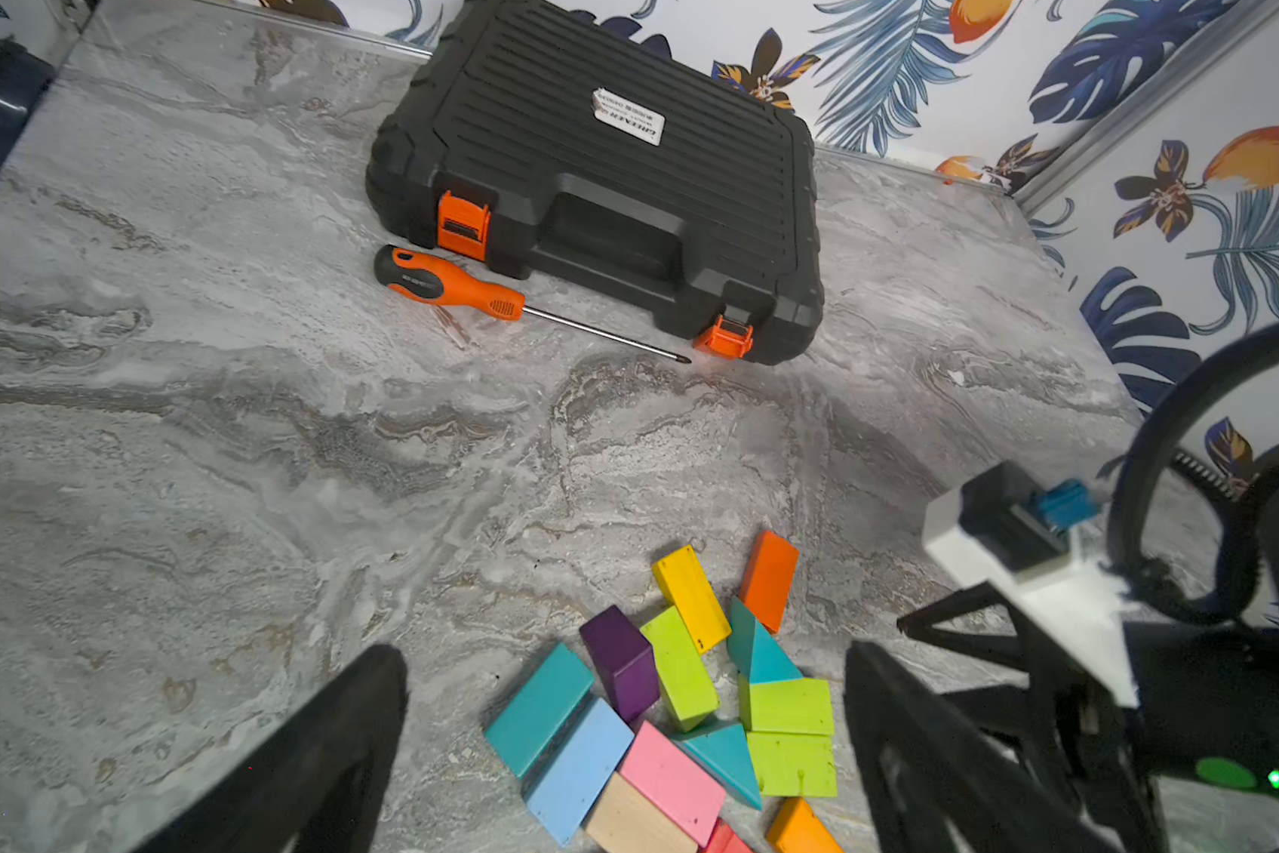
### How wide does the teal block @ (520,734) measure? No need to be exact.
30 mm

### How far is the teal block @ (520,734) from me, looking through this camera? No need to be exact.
279 mm

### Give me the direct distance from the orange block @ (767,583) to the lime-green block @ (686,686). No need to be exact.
88 mm

